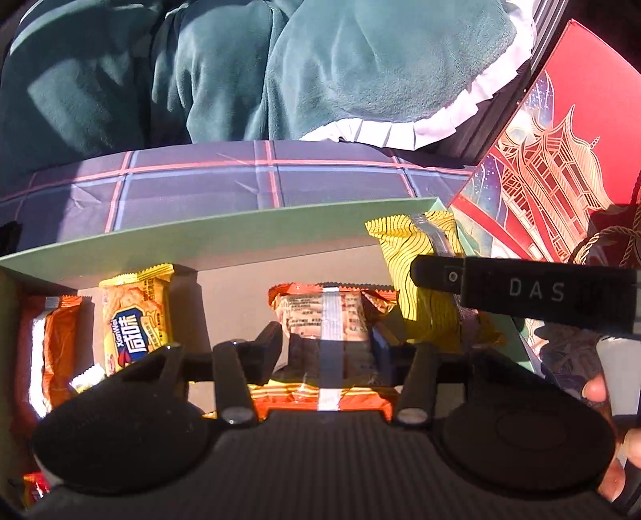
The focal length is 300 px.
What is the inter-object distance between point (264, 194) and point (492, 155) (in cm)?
21.1

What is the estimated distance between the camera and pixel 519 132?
186mm

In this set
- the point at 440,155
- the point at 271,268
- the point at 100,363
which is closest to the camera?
the point at 100,363

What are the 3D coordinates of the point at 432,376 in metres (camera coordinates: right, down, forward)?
(0.031, 0.034, 0.075)

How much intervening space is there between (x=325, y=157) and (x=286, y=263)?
14.6cm

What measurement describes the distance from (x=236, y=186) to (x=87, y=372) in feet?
0.68

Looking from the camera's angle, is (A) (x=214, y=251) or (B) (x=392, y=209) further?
(B) (x=392, y=209)

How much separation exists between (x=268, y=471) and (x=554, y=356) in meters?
0.30

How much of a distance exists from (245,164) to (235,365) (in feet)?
0.82

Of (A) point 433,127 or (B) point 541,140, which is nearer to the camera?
(B) point 541,140

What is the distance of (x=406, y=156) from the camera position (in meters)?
0.36

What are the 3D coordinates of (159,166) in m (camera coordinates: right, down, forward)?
(-0.171, -0.093, 0.266)

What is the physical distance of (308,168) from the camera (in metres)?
0.30

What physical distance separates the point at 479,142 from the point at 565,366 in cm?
32.8

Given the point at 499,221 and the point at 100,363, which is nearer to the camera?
the point at 100,363

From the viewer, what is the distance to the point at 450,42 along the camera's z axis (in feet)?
0.69

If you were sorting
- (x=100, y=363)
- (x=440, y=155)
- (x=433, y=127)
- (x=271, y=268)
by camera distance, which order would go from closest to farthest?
(x=100, y=363) < (x=271, y=268) < (x=433, y=127) < (x=440, y=155)

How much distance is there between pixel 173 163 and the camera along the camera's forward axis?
272mm

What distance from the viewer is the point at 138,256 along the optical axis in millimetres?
179

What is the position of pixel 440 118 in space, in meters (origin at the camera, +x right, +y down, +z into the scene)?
(0.124, -0.146, 0.275)

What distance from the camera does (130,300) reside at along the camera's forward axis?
0.550 ft

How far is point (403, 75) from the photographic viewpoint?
243 mm

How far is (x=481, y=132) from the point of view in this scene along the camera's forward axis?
362 mm
